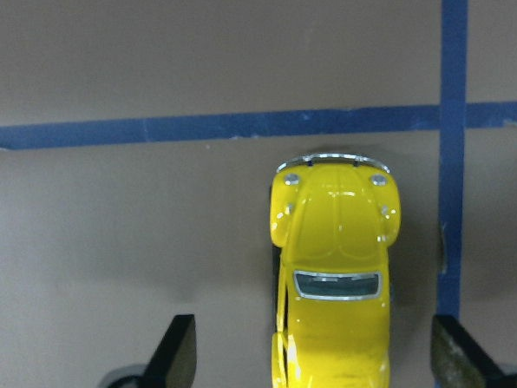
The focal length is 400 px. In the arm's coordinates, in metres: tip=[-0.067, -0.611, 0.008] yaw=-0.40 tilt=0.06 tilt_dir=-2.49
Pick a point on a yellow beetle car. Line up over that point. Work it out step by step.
Yellow beetle car: at (335, 259)
Going straight down, the gripper lands at: (311, 325)
Error right in the picture ≈ 0.007 m
Error up in the picture ≈ 0.032 m
Picture right, in the arm's axes = (cos(yaw), sin(yaw)) = (cos(-0.40), sin(-0.40)) = (0.921, -0.389)
Picture up, in the arm's axes = (-sin(yaw), cos(yaw)) = (0.389, 0.921)
Move = error right × picture right + error up × picture up = 0.007 × (0.921, -0.389) + 0.032 × (0.389, 0.921) = (0.019, 0.027) m
New position = tip + move = (-0.067, -0.611) + (0.019, 0.027) = (-0.048, -0.584) m
Length of the move = √(0.019² + 0.027²) = 0.033 m
Lined up to begin with (within 0.02 m)? 0.033 ≥ 0.02, so no
